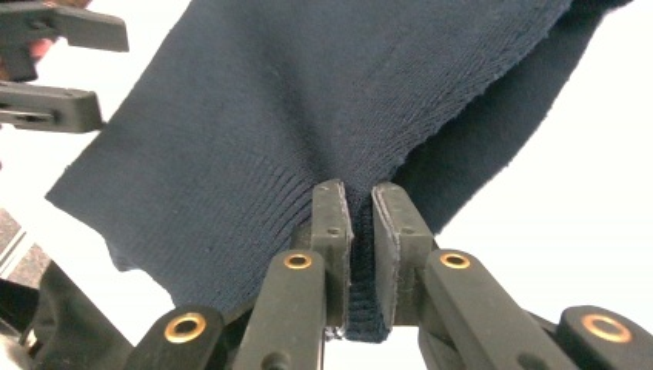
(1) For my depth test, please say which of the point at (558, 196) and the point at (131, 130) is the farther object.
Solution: point at (131, 130)
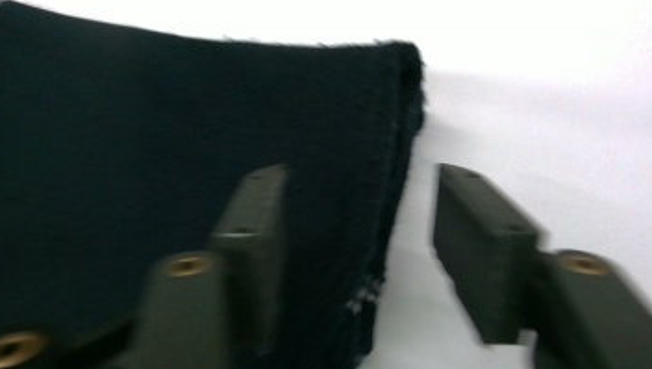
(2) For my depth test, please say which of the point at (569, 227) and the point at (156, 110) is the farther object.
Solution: point at (156, 110)
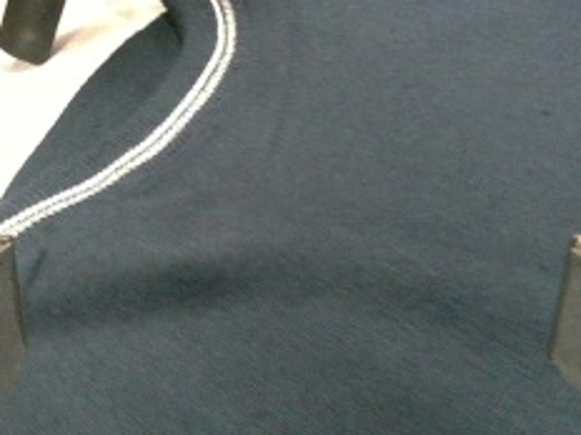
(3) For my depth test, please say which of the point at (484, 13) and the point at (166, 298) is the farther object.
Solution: point at (484, 13)
